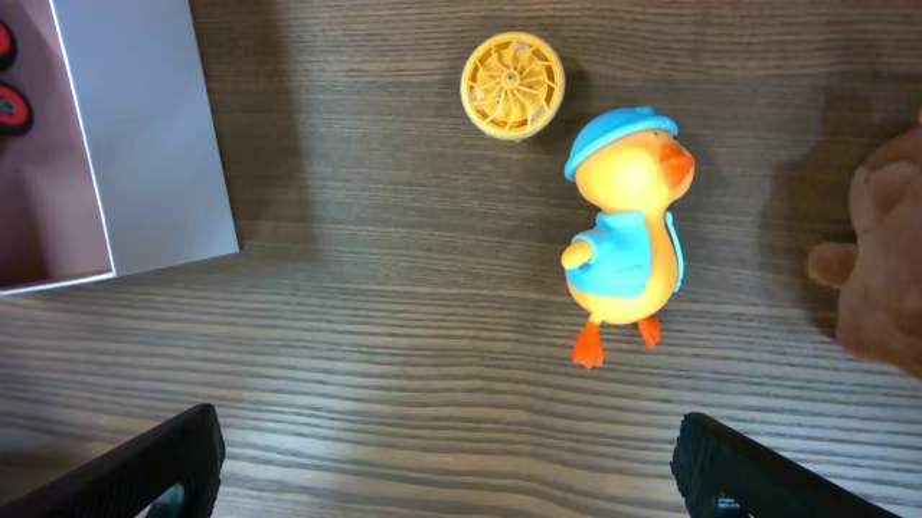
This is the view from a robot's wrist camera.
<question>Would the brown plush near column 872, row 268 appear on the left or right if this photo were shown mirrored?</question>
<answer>Left</answer>
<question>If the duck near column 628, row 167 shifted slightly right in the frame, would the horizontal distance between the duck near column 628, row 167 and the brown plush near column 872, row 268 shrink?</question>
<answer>Yes</answer>
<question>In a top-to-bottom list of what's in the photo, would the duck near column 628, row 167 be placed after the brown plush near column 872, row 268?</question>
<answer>No</answer>
